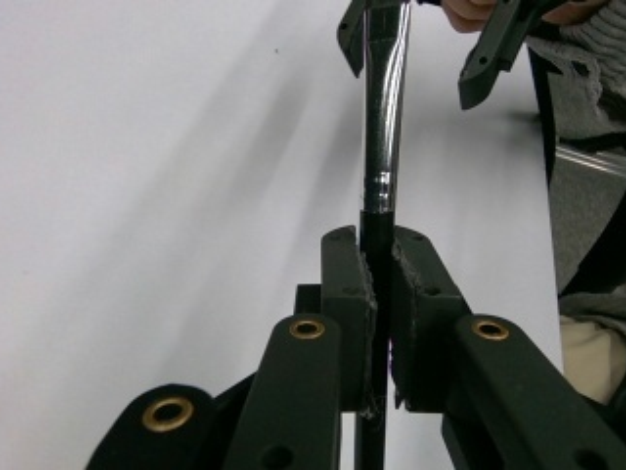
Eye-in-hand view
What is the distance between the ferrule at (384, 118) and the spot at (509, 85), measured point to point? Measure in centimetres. The Euclidean distance from the ferrule at (384, 118) to the spot at (509, 85) measures 35.7cm.
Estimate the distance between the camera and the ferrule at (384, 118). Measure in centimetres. The camera depth at the ferrule at (384, 118) is 9.0cm.
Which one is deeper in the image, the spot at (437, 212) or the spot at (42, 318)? Given the spot at (42, 318) and the spot at (437, 212), the farther one from the lens is the spot at (437, 212).
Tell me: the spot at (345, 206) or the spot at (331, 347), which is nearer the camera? Checking the spot at (345, 206) against the spot at (331, 347), the one with less depth is the spot at (331, 347).
